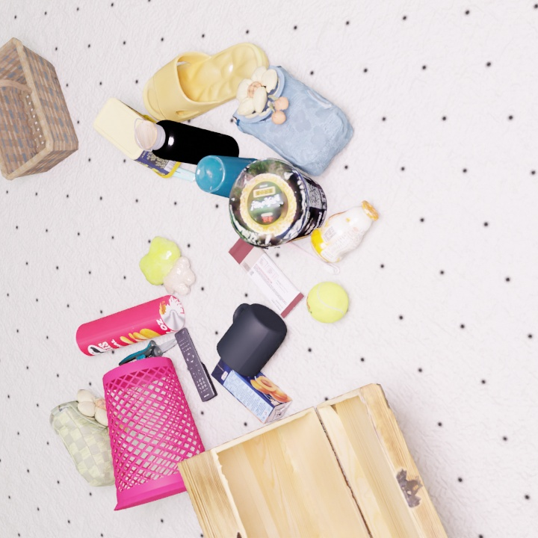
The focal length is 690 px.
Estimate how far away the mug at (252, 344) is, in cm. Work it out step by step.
Edges: (270, 309), (230, 368)
True size ≈ 11.9 cm
Apparent size = √((270 − 230)² + (368 − 309)²) = 71 px
Depth = focal length × true size / apparent size = 690 × 11.9 / 71 = 115.6 cm
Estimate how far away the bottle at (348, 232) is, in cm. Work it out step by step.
Edges: (317, 255), (372, 205)
True size ≈ 11.3 cm
Apparent size = √((372 − 317)² + (255 − 205)²) = 74 px
Depth = focal length × true size / apparent size = 690 × 11.3 / 74 = 105.4 cm
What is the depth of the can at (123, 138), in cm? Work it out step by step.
Edges: (101, 109), (176, 170)
True size ≈ 17.2 cm
Apparent size = √((176 − 101)² + (170 − 109)²) = 97 px
Depth = focal length × true size / apparent size = 690 × 17.2 / 97 = 122.4 cm
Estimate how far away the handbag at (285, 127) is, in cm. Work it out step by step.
Edges: (240, 81), (340, 152)
True size ≈ 18.9 cm
Apparent size = √((340 − 240)² + (152 − 81)²) = 123 px
Depth = focal length × true size / apparent size = 690 × 18.9 / 123 = 106.0 cm
